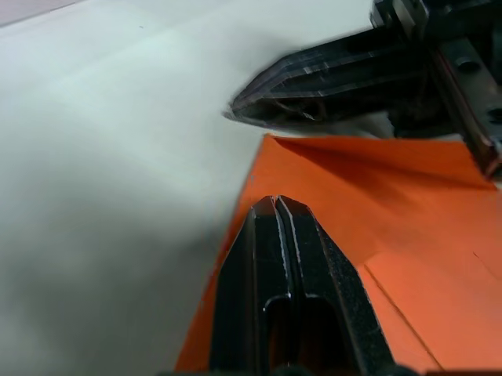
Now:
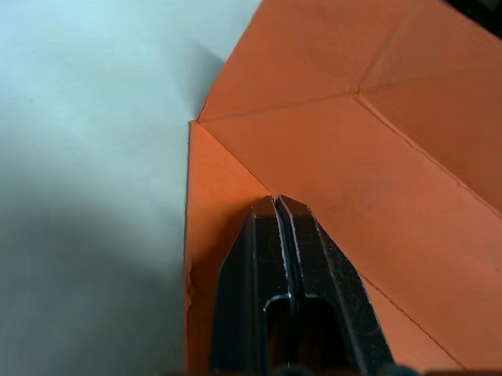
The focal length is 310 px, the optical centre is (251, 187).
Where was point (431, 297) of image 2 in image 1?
[482, 289]
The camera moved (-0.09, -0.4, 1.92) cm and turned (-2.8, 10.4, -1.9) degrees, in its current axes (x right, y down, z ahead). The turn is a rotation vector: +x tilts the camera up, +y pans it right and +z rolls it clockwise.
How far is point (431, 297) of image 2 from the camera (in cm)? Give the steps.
In image 1: (482, 289)
Lens distortion: small
Corrected for the turn = (482, 289) rotated by (2.8, -10.4, 1.9) degrees = (399, 269)
Parallax in x = 399 − 431 = -32 px
Pixels from centre = 399 − 251 = 148 px
Depth = (focal length × move right − pixels from centre × move ahead) ÷ parallax = (310 × (-0.09) − 148 × 1.92) ÷ (-32) = (-27.9 − 284.16) ÷ (-32) = -312.06 ÷ (-32) = 9.8 cm
